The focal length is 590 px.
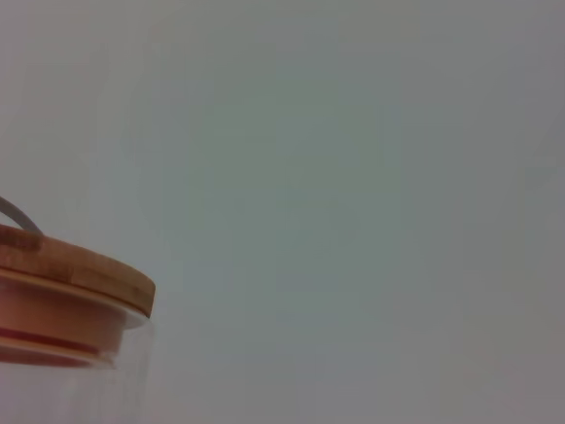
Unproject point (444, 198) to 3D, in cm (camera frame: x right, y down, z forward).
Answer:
(9.7, -0.8, 35.2)

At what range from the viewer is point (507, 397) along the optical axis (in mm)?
317

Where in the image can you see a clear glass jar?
(73, 400)

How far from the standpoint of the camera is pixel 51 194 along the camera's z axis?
0.38 m

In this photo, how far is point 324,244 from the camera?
13.88 inches

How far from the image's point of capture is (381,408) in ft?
1.06

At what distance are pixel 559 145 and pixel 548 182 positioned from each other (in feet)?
0.08

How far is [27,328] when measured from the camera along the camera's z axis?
0.642 feet

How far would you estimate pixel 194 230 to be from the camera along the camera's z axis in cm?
36.3

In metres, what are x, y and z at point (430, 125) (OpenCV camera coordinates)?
(0.092, -0.053, 0.366)

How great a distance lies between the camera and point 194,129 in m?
0.38

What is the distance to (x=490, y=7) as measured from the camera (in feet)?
1.27

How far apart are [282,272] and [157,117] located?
0.13 m

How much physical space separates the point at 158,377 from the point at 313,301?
0.325 feet

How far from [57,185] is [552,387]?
0.32m
